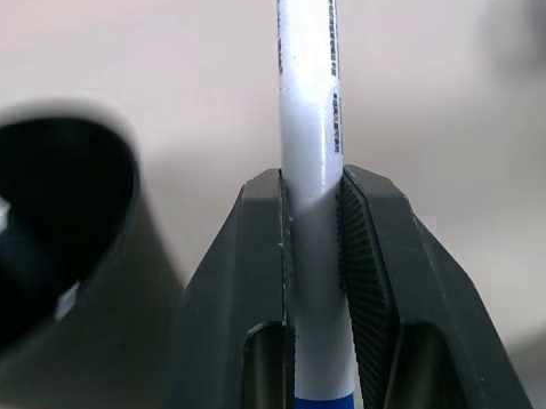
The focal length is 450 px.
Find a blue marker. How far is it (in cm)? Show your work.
Position in the image: (311, 131)
Edges: (282, 144), (341, 141)
Size in the image = sqrt((341 - 282)^2 + (144 - 141)^2) = 59 px
True size ≈ 1.2 cm
Distance = focal length * true size / size in the image = 450 * 1.2 / 59 = 9.2 cm
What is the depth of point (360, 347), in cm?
7.2
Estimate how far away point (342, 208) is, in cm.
8.8
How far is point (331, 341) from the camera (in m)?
0.088
